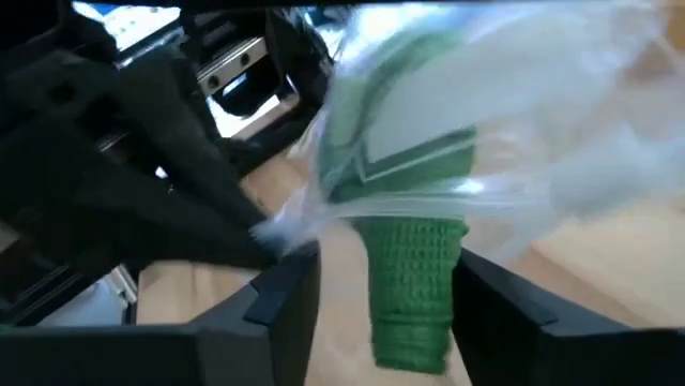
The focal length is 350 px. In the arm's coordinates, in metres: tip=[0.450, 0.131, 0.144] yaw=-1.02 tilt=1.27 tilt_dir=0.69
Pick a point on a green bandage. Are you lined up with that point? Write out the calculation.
Green bandage: at (412, 290)
Spot straight below the gripper: (382, 252)
Error right in the picture ≈ 0.010 m
Error up in the picture ≈ -0.025 m
Picture right, in the arm's axes = (cos(yaw), sin(yaw)) = (cos(-1.02), sin(-1.02)) = (0.523, -0.852)
Picture up, in the arm's axes = (-sin(yaw), cos(yaw)) = (0.852, 0.523)
Move = error right × picture right + error up × picture up = 0.010 × (0.523, -0.852) + (-0.025) × (0.852, 0.523) = (-0.016, -0.022) m
New position = tip + move = (0.450, 0.131) + (-0.016, -0.022) = (0.434, 0.109) m
Distance to move = √((-0.016)² + (-0.022)²) = 0.027 m
Lined up (within 0.02 m)? 0.027 ≥ 0.02, so no
